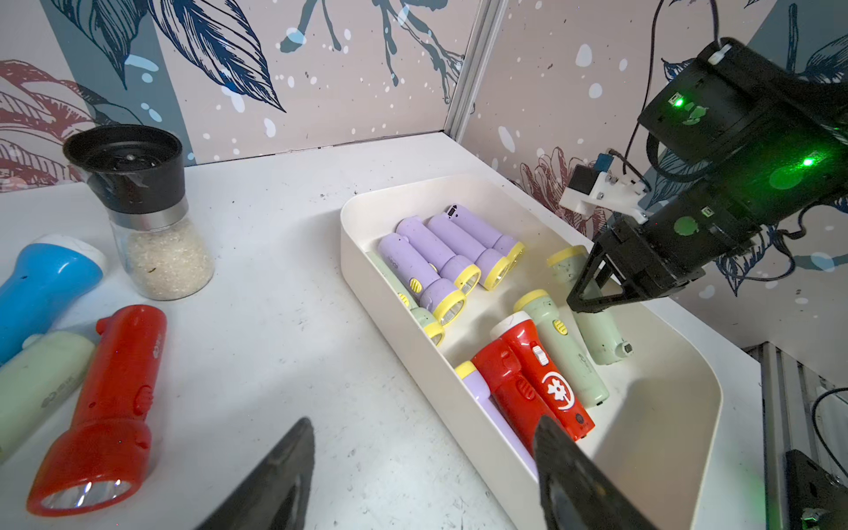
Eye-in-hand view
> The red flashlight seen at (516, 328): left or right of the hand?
right
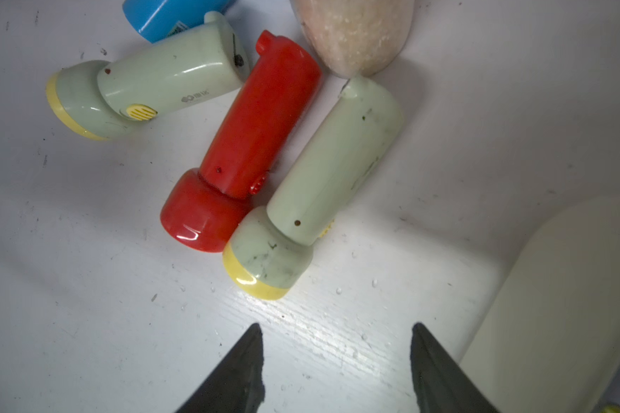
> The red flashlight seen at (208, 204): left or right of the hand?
left
